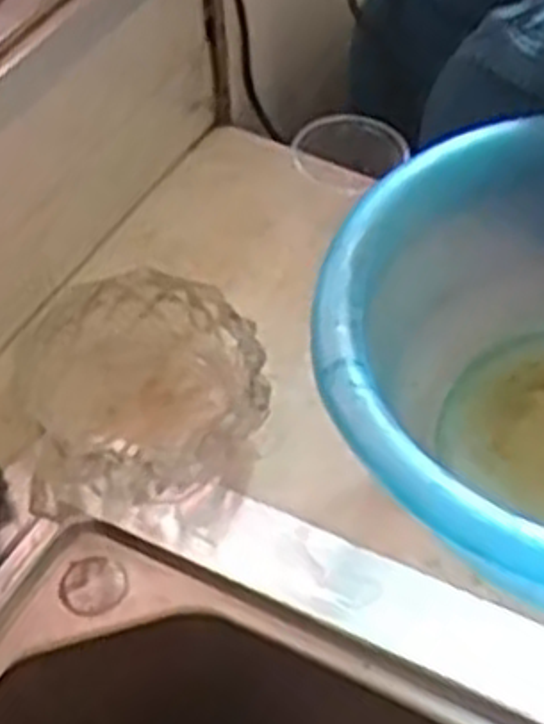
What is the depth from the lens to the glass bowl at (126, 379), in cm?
65.1
